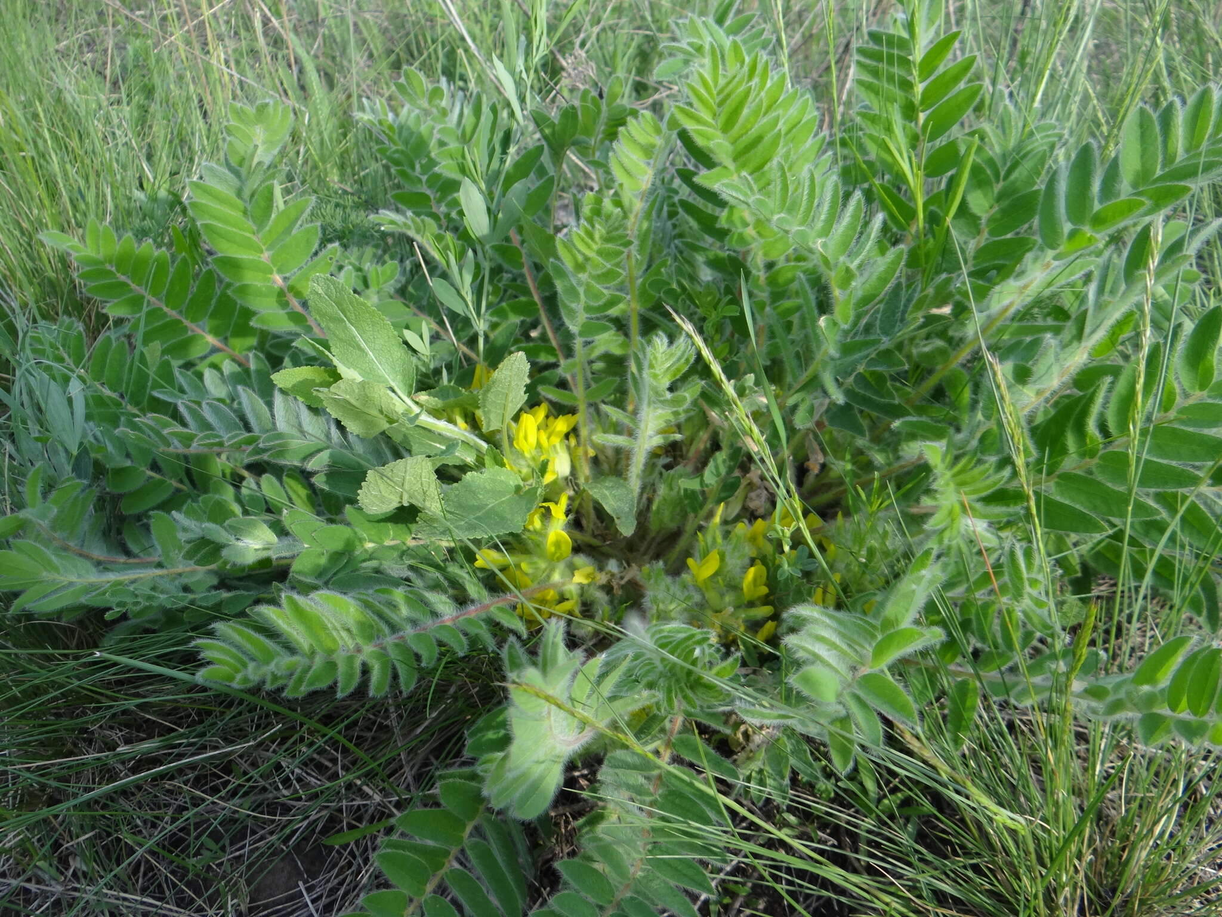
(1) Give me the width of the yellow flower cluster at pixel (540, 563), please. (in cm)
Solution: 4.7
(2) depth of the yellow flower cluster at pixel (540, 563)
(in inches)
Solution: 20.4
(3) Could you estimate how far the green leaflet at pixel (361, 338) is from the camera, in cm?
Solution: 49.6
